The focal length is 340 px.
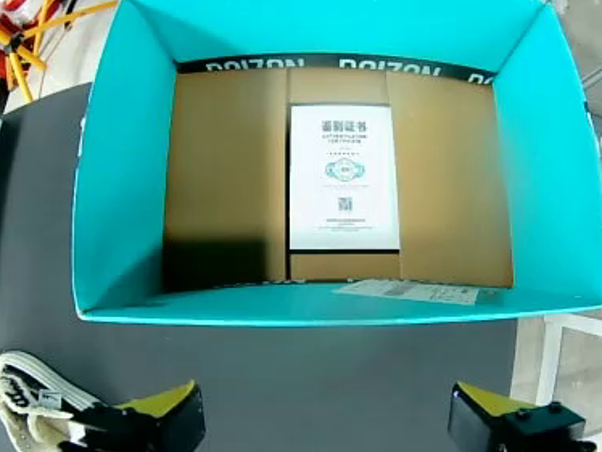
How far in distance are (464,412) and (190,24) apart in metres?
0.38

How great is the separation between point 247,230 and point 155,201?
10.5 centimetres

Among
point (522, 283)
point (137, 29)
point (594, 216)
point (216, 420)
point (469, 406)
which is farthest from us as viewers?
point (216, 420)

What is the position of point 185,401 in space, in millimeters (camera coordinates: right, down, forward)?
(-39, 55, 95)

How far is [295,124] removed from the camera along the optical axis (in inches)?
14.34

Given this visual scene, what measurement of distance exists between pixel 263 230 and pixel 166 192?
0.12m

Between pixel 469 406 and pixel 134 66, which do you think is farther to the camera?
pixel 134 66

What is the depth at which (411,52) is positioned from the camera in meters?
0.32

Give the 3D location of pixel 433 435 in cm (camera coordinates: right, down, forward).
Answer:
(15.1, 23.9, 31.5)

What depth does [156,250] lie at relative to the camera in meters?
0.34

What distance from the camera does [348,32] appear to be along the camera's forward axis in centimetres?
30.4

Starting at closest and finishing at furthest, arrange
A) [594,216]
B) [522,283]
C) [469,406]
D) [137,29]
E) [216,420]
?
[469,406] → [594,216] → [137,29] → [522,283] → [216,420]

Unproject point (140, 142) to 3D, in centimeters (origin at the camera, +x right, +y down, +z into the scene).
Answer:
(-16.0, -8.7, 30.7)

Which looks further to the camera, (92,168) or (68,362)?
(68,362)

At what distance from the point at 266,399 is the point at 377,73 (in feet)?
1.28

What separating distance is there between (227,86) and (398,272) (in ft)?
0.95

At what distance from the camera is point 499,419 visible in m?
0.07

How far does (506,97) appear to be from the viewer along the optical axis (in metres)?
0.32

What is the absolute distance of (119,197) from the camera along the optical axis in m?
0.27

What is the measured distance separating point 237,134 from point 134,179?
0.13m

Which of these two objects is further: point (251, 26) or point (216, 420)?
point (216, 420)

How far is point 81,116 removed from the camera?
39.5 cm

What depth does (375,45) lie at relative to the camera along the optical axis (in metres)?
0.32
